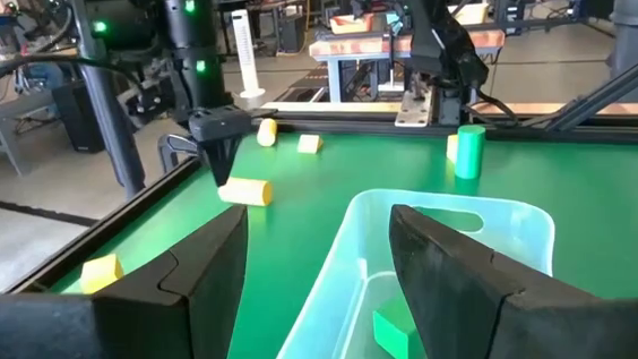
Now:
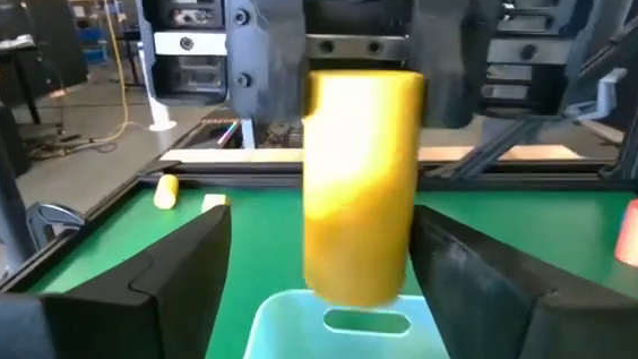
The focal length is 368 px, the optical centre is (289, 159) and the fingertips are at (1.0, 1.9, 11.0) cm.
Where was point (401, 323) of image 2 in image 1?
[475, 222]
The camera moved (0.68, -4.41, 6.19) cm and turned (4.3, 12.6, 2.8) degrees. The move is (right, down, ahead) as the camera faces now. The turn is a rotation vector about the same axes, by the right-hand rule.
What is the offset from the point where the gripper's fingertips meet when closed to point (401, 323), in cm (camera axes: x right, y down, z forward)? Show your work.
Match in image 1: (475, 222)
Lens distortion: small
With the camera's turn undone = (475, 222) rotated by (-4.3, -12.6, -2.8) degrees = (387, 238)
Parallax in y = 238 − 323 = -85 px
Pixels from centre = 238 − 159 = 79 px
Depth = (focal length × move down − pixels from centre × move ahead) / parallax = (368 × (-4.41) − 79 × 6.19) / (-85) = (-1622.88 − 489.01) / (-85) = -2111.89 / (-85) = 24.8 cm
Right of the camera ≈ 7.6 cm
Down from the camera ≈ 11.2 cm
Offset = (right, down, depth) − fingertips = (7.6, 11.2, 24.8) − (1.0, 1.9, 11.0) = (6.6, 9.3, 13.8) cm
Between the fingers? no
